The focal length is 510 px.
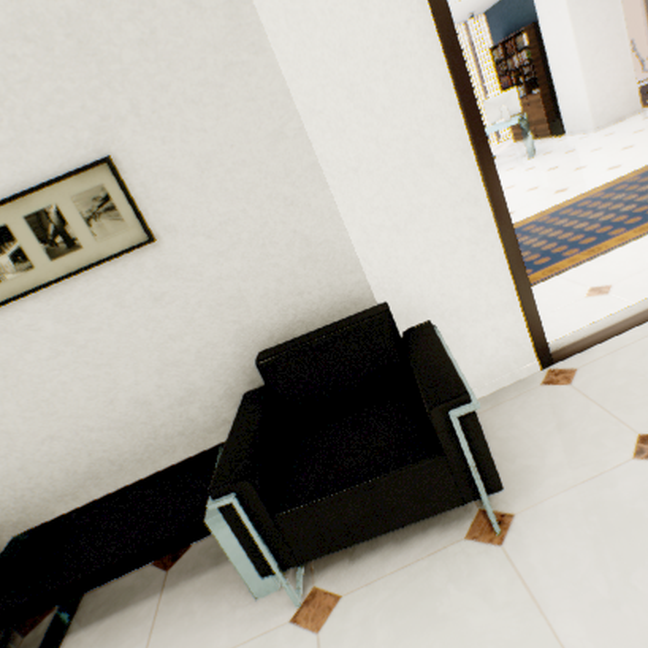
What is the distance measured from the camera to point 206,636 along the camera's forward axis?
210cm

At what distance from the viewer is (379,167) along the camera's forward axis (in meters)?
2.40

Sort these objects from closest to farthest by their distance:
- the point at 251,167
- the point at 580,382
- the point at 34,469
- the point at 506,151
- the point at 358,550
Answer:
1. the point at 358,550
2. the point at 251,167
3. the point at 580,382
4. the point at 34,469
5. the point at 506,151

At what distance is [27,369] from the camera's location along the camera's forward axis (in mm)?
2531

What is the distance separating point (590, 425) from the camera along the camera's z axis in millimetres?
2200

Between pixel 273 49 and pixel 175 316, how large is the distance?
1.28 m

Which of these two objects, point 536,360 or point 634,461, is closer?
point 634,461

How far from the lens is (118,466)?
8.89 feet

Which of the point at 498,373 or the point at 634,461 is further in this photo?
the point at 498,373

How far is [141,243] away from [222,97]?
0.74 metres

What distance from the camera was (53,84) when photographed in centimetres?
221

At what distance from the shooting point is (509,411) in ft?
8.39

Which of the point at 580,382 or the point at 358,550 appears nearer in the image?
the point at 358,550

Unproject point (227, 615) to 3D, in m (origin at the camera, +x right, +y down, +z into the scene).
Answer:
(-0.39, 1.21, 2.15)

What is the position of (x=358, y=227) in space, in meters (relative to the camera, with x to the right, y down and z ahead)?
(0.18, -0.47, 2.47)

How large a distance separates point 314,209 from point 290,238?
177 mm

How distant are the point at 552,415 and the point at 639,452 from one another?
0.47 metres

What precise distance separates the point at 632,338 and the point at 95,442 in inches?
114

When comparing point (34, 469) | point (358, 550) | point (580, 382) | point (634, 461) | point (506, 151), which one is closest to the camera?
point (634, 461)

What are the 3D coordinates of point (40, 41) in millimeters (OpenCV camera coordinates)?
(-1120, -1129, 2159)

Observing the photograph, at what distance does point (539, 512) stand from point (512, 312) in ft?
3.69

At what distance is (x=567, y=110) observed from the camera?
373 inches

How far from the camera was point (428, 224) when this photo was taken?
2.50 meters
